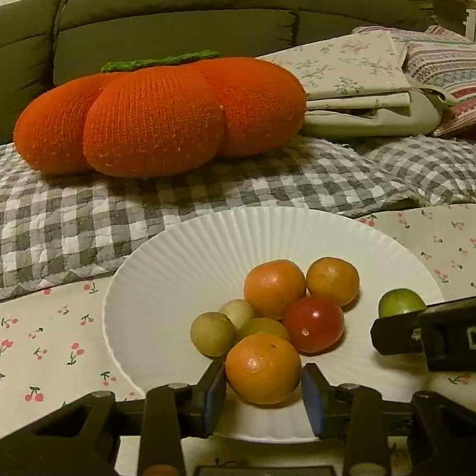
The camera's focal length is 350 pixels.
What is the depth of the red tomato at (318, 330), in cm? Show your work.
Real span ≈ 3.5 cm
Edges: (304, 296), (327, 350)
Span in the image = sqrt((327 - 304)^2 + (350 - 296)^2) = 59 px
Depth = focal length * real span / span in the image = 350 * 3.5 / 59 = 20.8 cm
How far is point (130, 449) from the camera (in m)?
0.156
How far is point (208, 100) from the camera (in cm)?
27.7
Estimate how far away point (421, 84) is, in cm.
49.8
